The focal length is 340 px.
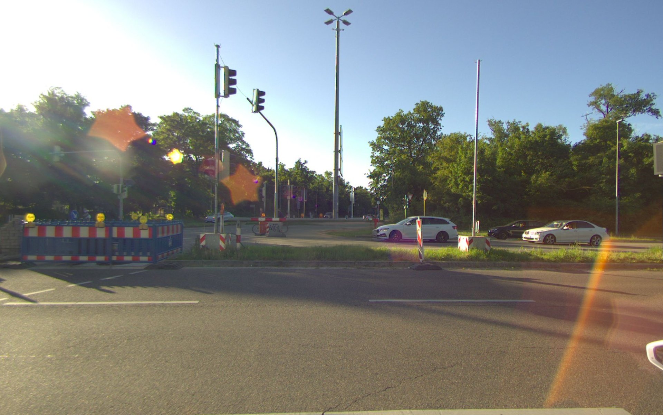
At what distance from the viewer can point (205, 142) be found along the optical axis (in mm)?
70720

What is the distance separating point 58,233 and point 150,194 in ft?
178

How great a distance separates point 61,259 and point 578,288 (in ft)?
38.6

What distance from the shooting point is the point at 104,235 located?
8449 mm

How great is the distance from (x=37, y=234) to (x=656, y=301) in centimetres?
1310

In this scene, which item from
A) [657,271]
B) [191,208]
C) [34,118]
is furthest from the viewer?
[191,208]

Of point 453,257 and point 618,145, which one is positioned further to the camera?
point 618,145

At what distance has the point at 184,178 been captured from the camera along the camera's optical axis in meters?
58.0

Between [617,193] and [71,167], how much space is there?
61.8 m

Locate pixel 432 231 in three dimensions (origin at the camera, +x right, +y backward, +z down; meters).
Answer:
(5.49, -18.96, 1.14)

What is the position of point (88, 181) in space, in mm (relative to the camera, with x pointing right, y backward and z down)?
(-31613, -43727, -3560)

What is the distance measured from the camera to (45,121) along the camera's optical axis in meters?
46.7

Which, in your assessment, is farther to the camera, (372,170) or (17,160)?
(372,170)

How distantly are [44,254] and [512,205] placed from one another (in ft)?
128

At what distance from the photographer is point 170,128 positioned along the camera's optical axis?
63151 mm

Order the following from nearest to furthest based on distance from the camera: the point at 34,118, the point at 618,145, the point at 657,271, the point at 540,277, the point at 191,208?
1. the point at 540,277
2. the point at 657,271
3. the point at 618,145
4. the point at 34,118
5. the point at 191,208

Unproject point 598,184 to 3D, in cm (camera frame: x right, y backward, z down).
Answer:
(2744, -3529, -259)

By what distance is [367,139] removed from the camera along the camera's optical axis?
60310 millimetres

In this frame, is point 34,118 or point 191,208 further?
point 191,208

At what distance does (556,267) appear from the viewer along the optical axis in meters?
9.44

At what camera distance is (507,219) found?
34.0m

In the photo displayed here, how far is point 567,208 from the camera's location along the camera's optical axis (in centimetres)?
3549

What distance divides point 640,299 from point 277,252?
7809 millimetres
